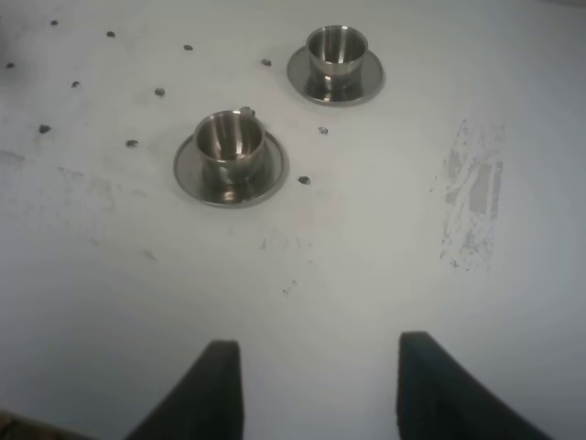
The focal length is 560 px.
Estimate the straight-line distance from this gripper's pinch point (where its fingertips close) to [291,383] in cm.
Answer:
26.4

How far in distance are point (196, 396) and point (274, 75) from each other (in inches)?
19.71

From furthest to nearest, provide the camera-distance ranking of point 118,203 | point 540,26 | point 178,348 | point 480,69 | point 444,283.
point 540,26 > point 480,69 > point 118,203 > point 444,283 > point 178,348

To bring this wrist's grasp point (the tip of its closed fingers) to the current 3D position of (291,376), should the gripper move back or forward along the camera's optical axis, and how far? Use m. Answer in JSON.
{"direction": "forward", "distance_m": 0.255}

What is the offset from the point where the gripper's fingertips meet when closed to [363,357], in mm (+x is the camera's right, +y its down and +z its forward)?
(45, 63, 263)

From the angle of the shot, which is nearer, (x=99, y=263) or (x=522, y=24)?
(x=99, y=263)

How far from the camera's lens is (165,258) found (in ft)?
1.406

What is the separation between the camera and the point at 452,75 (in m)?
0.564

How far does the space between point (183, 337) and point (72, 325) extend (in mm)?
79

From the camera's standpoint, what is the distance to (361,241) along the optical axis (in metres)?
0.441

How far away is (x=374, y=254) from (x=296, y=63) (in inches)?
9.13

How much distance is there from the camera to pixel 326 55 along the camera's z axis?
1.779 feet

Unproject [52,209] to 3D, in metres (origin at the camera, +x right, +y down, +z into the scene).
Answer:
(-0.196, -0.010, 0.456)

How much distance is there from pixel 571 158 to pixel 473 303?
183 mm

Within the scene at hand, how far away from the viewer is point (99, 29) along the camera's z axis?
601 millimetres

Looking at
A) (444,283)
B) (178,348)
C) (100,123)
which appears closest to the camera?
(178,348)

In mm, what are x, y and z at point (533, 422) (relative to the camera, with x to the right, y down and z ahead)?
(152, 128, 360)

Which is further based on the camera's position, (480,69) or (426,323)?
(480,69)

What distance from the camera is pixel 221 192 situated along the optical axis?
18.08 inches

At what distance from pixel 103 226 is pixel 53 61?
224mm

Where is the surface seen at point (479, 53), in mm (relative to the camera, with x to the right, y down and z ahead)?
(192, -174, 586)

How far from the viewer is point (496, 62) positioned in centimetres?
57.6

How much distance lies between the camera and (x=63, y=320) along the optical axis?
1.305 feet

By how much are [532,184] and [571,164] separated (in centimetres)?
4.6

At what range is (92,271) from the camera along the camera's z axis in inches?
16.58

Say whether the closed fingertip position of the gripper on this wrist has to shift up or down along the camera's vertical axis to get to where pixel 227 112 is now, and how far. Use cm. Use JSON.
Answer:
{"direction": "up", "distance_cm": 12.1}

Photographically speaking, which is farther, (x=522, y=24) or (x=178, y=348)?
(x=522, y=24)
